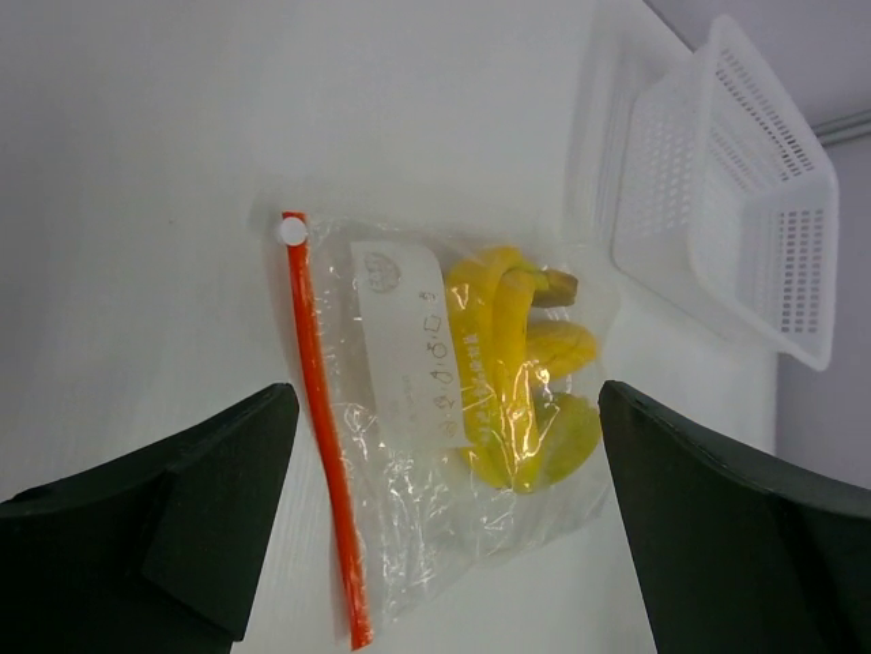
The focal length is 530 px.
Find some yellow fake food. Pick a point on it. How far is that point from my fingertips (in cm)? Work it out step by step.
Where the fingertips would meet: pixel (445, 396), depth ~ 14.9 cm
Yellow fake food: pixel (531, 442), depth ~ 35.2 cm
Ahead = object depth - fingertip depth = 35.2 - 14.9 = 20.3 cm
Right of the fingertips ~ 5.8 cm
Down from the fingertips ~ 5.6 cm
Straight-line distance = sqrt(ahead**2 + right**2 + down**2) = sqrt(20.3**2 + 5.8**2 + 5.6**2) = 21.8 cm
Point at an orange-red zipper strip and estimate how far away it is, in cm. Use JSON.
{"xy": [297, 252], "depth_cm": 30.2}
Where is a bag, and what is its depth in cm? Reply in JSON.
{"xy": [452, 344], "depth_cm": 32.9}
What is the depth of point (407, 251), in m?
0.329
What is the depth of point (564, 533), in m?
0.461
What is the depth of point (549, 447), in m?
0.370
